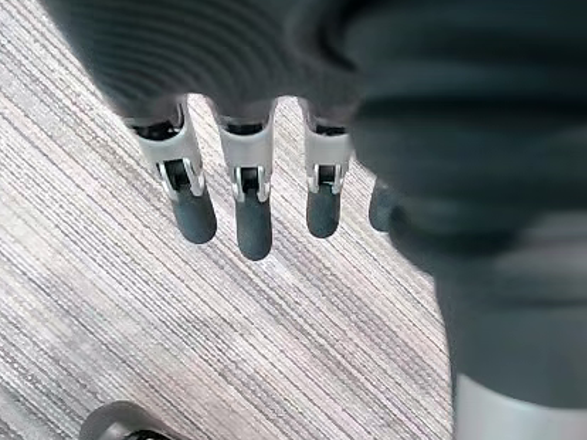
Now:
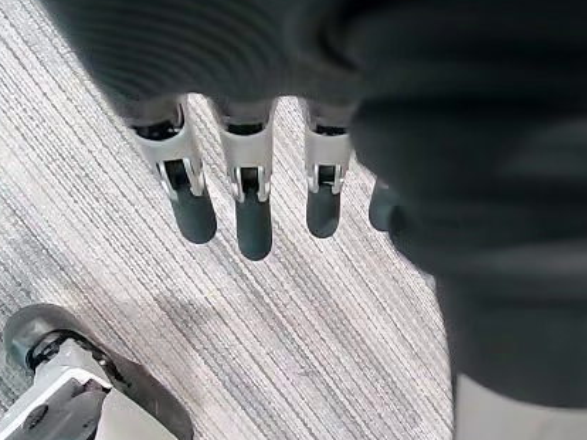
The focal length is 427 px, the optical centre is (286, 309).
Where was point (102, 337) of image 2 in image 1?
[175, 425]
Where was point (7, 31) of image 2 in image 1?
[32, 132]
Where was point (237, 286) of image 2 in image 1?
[300, 345]
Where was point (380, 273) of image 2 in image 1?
hidden
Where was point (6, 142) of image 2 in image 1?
[49, 244]
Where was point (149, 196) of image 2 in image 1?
[197, 270]
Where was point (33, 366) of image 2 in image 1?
out of view
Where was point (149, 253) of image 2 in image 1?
[207, 328]
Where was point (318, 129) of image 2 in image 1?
on the gripper
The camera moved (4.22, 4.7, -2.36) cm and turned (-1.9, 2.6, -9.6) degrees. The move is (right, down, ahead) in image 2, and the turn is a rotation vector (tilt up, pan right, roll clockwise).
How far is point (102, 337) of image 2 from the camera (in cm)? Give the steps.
Same point in image 1: (175, 425)
Lens distortion: small
Corrected for the turn = (175, 425) rotated by (1.9, -2.6, 9.6) degrees = (138, 390)
Shift in y = 390 − 337 = 53 px
Pixels from centre = 390 − 309 = 81 px
Depth = (focal length × move down − pixels from centre × move ahead) / shift = (427 × 4.7 − 81 × (-2.36)) / 53 = (2006.9 − (-191.16)) / 53 = 2198.06 / 53 = 41.5 cm
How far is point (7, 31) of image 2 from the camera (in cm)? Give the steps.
Same point in image 1: (32, 132)
Lens distortion: small
Corrected for the turn = (32, 132) rotated by (1.9, -2.6, 9.6) degrees = (37, 66)
Shift in y = 66 − 31 = 35 px
Pixels from centre = 66 − 309 = -243 px
Depth = (focal length × move down − pixels from centre × move ahead) / shift = (427 × 4.7 − (-243) × (-2.36)) / 35 = (2006.9 − 573.48) / 35 = 1433.42 / 35 = 41.0 cm
